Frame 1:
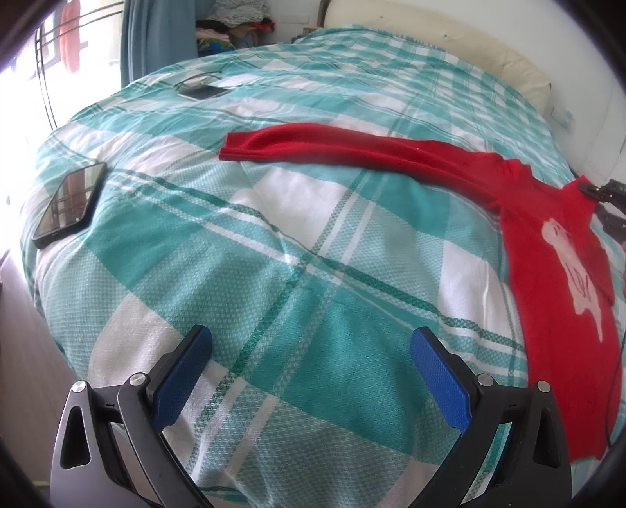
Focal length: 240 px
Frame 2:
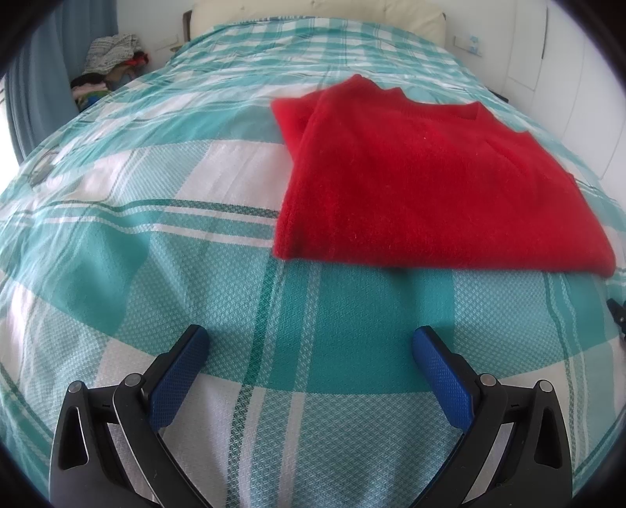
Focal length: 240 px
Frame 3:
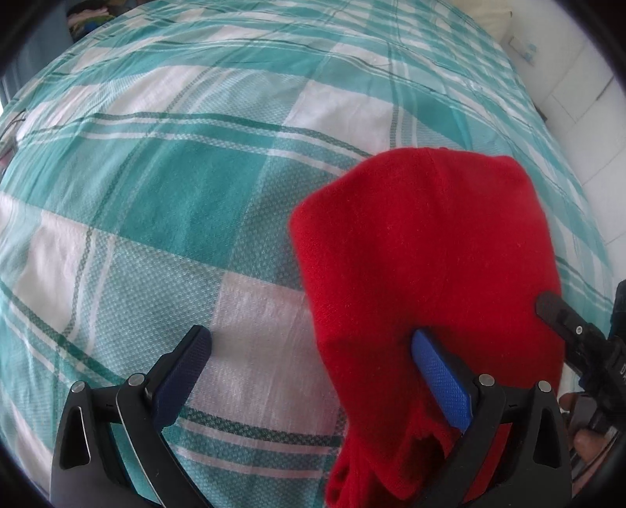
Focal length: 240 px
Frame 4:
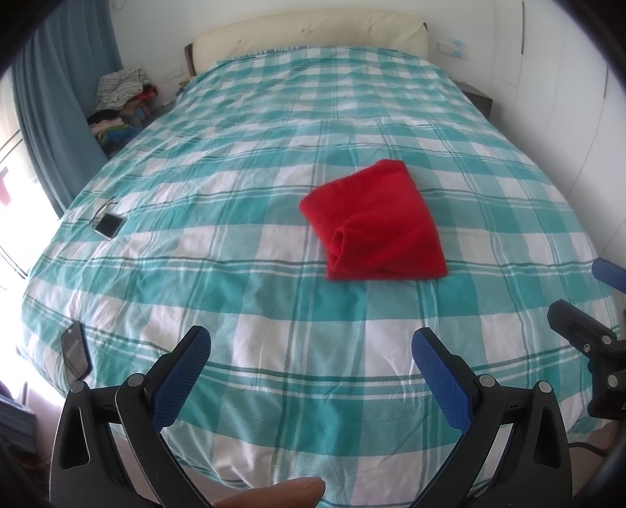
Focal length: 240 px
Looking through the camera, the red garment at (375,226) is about 35.2 cm away.
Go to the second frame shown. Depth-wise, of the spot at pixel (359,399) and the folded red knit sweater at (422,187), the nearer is the spot at pixel (359,399).
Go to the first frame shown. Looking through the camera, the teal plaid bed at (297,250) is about 14.9 cm away.
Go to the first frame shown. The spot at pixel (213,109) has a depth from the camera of 30.0 cm.
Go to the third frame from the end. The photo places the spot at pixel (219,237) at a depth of 12.0 cm.
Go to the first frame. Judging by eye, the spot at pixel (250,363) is 9.9 cm from the camera.
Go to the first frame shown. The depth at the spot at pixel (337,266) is 15.5 cm.
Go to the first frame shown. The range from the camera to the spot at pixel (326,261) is 15.6 cm.
